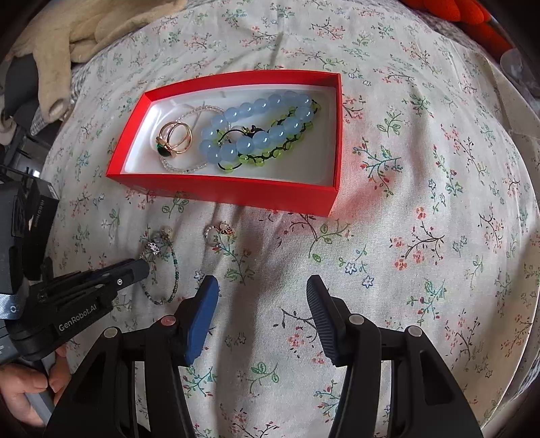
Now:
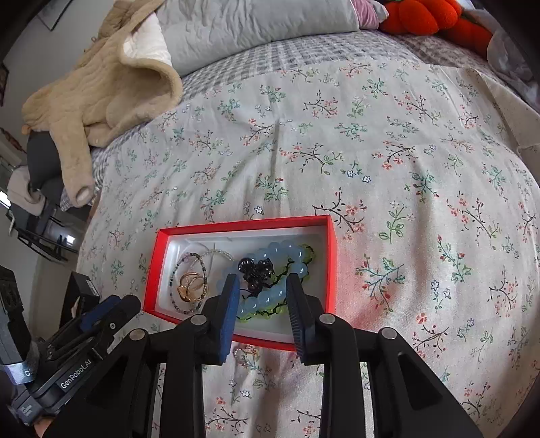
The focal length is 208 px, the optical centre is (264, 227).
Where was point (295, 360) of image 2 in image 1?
[283, 236]
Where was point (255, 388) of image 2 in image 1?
[227, 282]
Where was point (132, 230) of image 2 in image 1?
[107, 119]
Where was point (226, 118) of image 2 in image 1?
[230, 23]
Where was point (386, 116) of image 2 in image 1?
[390, 54]
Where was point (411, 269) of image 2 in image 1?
[409, 163]
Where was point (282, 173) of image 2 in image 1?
[283, 63]
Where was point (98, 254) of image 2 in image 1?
[65, 154]
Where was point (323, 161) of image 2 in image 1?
[326, 62]
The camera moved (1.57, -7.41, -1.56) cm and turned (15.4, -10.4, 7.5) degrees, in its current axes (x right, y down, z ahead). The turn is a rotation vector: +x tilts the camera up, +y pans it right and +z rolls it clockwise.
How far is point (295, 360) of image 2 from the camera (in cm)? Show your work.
In image 1: (283, 236)
Lens distortion: too large to triangulate
Depth by eye ≈ 15.4 cm
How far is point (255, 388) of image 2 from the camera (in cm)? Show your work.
In image 1: (227, 282)
Lens distortion: too large to triangulate
Depth by eye ≈ 15.9 cm
